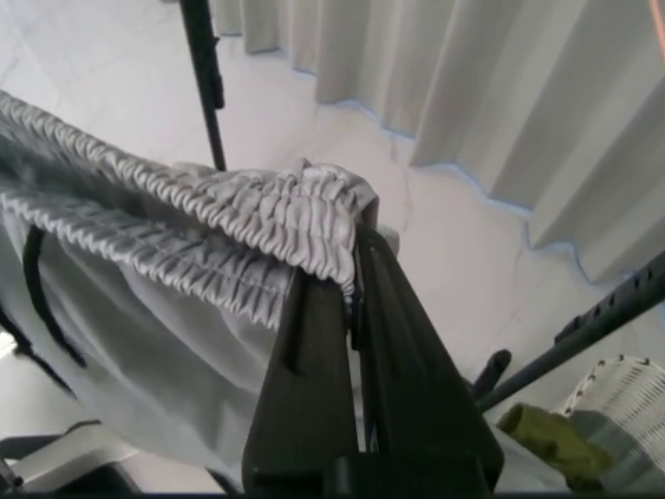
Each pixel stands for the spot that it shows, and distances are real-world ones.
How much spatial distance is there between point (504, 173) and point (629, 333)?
0.518m

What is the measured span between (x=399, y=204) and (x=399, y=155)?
0.200 metres

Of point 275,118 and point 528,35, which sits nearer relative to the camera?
point 528,35

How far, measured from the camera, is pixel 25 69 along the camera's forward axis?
1.589 m

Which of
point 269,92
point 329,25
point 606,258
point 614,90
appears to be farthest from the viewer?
point 269,92

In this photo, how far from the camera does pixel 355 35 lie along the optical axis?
1395 millimetres

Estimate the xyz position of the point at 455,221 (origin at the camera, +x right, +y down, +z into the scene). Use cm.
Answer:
(35.5, -8.4, 134.1)

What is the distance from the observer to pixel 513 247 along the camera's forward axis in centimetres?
130.6

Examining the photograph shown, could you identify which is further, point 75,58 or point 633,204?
point 75,58

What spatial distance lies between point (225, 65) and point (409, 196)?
869 millimetres

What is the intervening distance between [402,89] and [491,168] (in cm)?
35.7

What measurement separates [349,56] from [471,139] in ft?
1.574

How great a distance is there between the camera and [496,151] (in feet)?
4.205

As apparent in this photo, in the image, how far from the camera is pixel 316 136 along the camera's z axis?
1.492 metres

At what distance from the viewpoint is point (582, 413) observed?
0.754 metres

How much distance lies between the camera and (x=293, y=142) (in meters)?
1.473

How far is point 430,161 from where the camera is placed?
142.9 centimetres

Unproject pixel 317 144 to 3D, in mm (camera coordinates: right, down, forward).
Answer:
(-52, -343, 1473)

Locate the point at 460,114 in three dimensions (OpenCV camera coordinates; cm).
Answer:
(35.7, -38.1, 128.6)

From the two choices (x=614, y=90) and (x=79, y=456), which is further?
(x=614, y=90)

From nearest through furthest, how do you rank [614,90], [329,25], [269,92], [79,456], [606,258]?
[79,456]
[614,90]
[606,258]
[329,25]
[269,92]

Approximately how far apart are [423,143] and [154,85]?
3.216 ft

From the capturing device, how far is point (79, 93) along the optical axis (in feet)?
5.046
